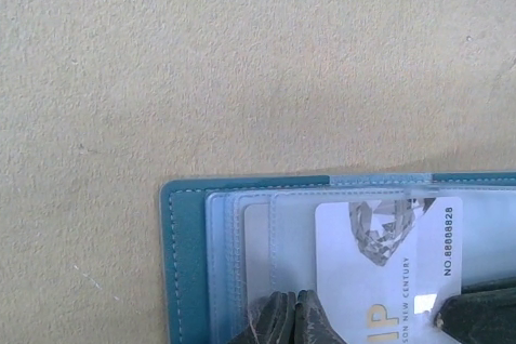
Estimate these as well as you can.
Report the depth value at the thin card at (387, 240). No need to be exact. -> 16 centimetres
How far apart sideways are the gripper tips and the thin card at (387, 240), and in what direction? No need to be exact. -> Right: 3 centimetres
